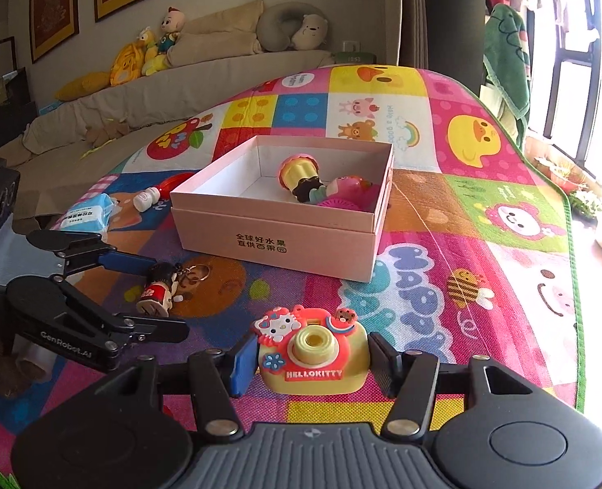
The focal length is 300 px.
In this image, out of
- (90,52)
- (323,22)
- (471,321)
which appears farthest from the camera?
(90,52)

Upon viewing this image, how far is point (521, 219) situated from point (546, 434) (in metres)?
0.42

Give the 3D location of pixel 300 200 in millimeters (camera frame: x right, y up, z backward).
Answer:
(-1, 54, -372)

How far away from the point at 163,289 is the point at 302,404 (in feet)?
0.46

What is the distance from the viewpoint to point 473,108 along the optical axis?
50.5 cm

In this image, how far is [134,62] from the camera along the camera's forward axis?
1.30 metres

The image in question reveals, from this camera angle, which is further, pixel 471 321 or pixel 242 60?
pixel 242 60

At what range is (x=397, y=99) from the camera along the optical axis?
0.52 metres

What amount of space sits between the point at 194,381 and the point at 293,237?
185mm

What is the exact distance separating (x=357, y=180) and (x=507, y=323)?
20.5 centimetres

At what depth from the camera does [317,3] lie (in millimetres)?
1080

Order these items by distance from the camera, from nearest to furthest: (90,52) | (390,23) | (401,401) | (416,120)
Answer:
(401,401) < (416,120) < (390,23) < (90,52)

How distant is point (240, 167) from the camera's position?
392 mm

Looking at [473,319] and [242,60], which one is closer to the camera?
[473,319]

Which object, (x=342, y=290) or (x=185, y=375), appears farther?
(x=342, y=290)

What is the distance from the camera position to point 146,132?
1200mm

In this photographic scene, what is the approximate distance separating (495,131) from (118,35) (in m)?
1.97

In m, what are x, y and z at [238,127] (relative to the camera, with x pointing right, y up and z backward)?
(-0.116, 0.219, -0.535)

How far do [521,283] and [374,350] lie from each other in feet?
0.76

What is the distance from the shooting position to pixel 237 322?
0.758 ft

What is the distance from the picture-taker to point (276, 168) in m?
0.44

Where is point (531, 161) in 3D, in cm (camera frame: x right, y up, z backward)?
(187.5, 72.2, -193.3)

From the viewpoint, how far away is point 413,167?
1.584ft
